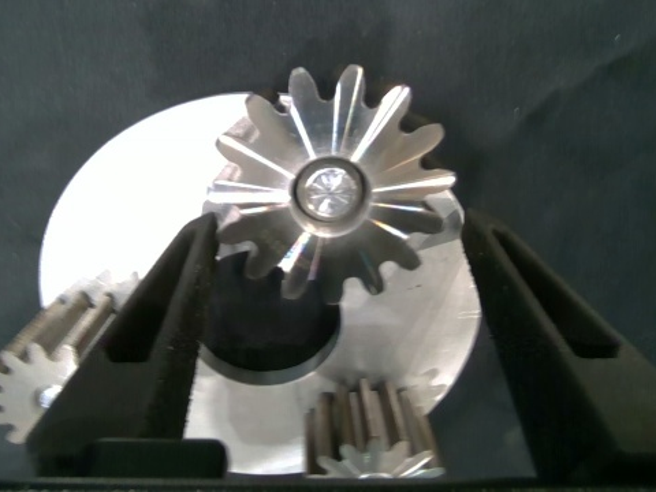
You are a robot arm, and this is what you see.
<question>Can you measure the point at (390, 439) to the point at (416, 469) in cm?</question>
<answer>Approx. 1.2 centimetres.</answer>
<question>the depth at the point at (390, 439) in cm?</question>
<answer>Approx. 12.9 centimetres.</answer>
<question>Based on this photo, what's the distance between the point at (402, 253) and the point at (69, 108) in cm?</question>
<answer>Approx. 9.8 centimetres.</answer>
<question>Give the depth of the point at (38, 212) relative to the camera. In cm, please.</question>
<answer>Approx. 12.7 centimetres.</answer>
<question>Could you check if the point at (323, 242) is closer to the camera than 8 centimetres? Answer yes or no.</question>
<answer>No.</answer>
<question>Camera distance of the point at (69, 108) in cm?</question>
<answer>Approx. 11.6 centimetres.</answer>
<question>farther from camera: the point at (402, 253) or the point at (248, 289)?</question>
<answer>The point at (248, 289).</answer>
